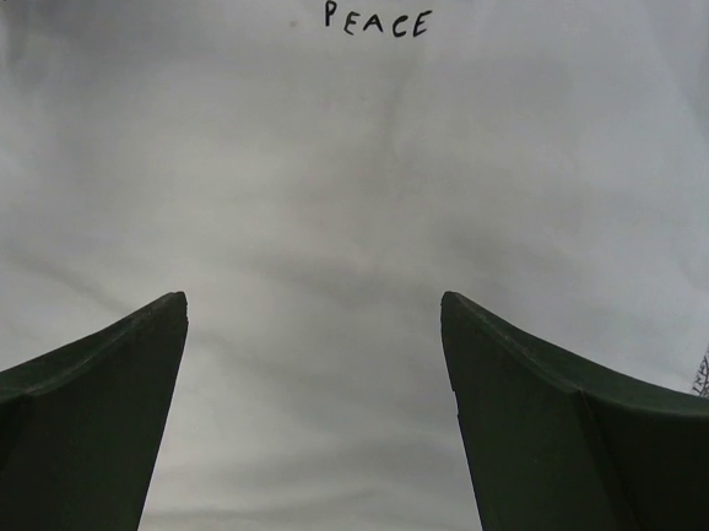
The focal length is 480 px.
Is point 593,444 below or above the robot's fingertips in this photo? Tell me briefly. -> Point 593,444 appears below the robot's fingertips in the photo.
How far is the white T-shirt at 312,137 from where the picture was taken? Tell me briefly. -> Around 21.6 centimeters.
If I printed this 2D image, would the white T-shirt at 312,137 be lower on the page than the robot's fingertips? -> No.
